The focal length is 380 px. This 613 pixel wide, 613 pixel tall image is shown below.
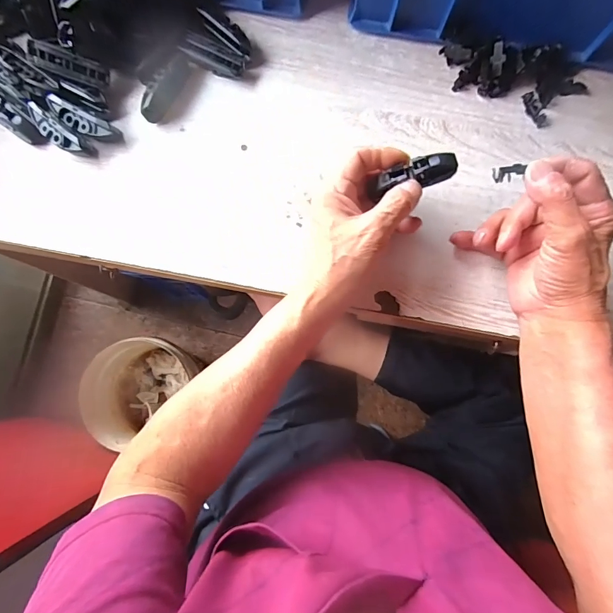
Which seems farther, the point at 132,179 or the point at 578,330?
the point at 132,179

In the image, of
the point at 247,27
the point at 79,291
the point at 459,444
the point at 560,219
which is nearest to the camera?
the point at 560,219

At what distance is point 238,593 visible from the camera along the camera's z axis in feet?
0.741

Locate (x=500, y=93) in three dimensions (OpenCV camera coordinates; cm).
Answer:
(19.4, -21.1, 40.1)

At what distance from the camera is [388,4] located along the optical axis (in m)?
0.382

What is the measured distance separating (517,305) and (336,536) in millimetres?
244

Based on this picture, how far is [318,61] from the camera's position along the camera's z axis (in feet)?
1.331

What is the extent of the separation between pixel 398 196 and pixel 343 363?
30.0cm

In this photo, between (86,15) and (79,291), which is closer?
(86,15)

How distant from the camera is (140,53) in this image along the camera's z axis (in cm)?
38.8

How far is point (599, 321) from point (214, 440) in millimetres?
311

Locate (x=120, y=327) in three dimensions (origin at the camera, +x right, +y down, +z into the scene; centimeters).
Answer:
(-55.5, 6.9, 111.3)

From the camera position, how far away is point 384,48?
0.411m

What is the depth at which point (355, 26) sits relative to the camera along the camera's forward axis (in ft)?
1.340

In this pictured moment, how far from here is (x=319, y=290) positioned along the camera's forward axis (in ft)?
0.985

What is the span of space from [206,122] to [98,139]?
10.7 cm

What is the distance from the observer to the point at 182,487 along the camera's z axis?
299 millimetres

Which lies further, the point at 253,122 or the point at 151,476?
the point at 253,122

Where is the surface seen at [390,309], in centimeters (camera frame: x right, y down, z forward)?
(8.0, 0.5, 36.7)

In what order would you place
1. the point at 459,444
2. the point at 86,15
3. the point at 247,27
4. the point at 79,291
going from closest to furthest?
1. the point at 86,15
2. the point at 247,27
3. the point at 459,444
4. the point at 79,291

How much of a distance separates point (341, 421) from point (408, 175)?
30.1 centimetres

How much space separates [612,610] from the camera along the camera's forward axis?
0.252 metres

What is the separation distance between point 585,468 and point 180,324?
101.8 centimetres
